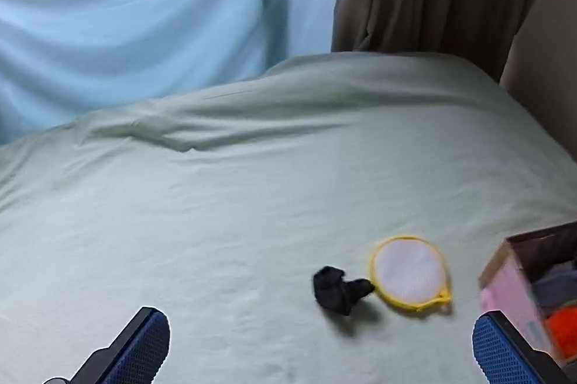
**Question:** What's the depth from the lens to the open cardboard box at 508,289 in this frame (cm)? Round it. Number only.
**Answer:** 37

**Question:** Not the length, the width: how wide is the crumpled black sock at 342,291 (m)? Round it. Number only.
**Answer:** 0.04

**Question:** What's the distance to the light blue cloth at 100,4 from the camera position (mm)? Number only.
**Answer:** 606

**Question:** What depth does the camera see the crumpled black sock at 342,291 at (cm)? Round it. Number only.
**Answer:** 40

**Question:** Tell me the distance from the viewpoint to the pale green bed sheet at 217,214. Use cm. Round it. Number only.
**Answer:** 49

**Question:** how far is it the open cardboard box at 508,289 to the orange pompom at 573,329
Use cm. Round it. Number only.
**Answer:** 10

